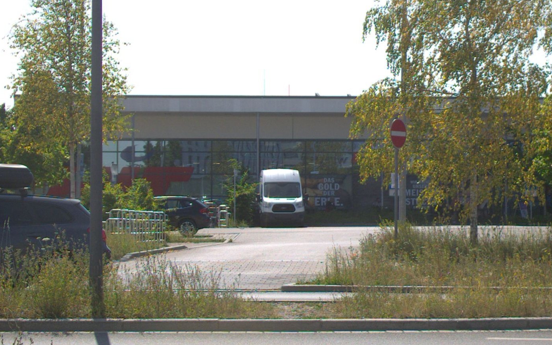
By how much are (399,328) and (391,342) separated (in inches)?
35.2

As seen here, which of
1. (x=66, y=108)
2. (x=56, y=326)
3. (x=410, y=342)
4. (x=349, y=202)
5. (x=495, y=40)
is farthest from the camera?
(x=349, y=202)

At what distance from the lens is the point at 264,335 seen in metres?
13.6

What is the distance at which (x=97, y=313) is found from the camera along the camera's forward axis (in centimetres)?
1432

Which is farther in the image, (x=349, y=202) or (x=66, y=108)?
(x=349, y=202)

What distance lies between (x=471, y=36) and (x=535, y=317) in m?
14.5

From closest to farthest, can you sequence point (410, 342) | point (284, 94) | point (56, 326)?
1. point (410, 342)
2. point (56, 326)
3. point (284, 94)

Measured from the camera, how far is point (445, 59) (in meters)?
28.6

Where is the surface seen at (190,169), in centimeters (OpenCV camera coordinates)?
(-464, -13, 7409)

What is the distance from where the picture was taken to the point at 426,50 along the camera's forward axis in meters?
29.0

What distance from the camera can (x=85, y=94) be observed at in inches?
1154

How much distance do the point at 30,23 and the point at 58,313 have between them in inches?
654

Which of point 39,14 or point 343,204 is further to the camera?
point 343,204

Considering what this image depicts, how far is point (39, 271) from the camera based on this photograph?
14.3 metres

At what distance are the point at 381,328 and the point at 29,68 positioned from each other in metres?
18.7

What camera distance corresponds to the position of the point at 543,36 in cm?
2908

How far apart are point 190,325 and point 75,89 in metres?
16.1

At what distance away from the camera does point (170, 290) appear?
48.4 feet

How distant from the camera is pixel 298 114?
74025 millimetres

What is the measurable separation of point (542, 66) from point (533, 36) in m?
0.72

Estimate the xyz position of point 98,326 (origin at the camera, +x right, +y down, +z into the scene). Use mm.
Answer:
(-1812, 1570, 13940)

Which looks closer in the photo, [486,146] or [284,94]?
[486,146]

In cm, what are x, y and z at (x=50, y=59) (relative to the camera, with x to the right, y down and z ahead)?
(-501, -250, 3033)
